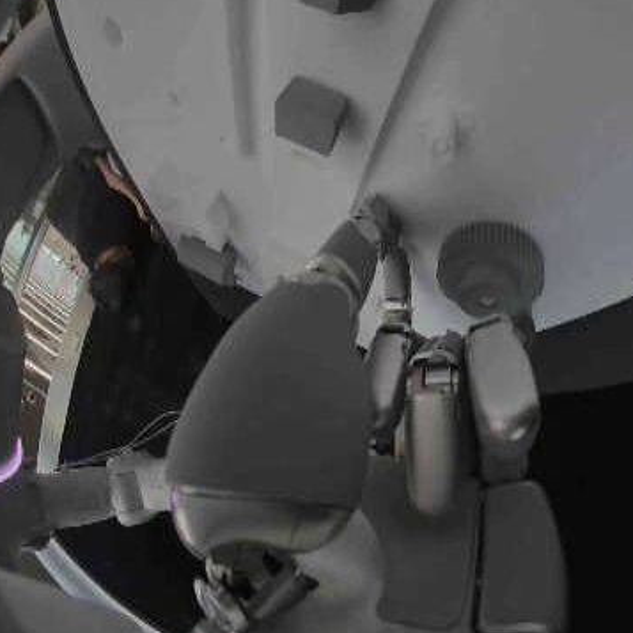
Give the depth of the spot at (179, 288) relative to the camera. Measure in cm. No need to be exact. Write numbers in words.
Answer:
one hundred forty-three centimetres
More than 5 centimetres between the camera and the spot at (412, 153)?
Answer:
yes
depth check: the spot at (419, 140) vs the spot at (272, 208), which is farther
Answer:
the spot at (272, 208)
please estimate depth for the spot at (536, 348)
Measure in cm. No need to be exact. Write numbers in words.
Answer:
sixteen centimetres
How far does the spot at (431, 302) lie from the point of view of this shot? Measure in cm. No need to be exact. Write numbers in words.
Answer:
seventeen centimetres
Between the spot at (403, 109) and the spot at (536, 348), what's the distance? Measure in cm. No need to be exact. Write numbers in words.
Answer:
twenty-one centimetres
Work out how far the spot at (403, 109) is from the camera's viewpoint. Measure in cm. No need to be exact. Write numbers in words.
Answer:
seven centimetres
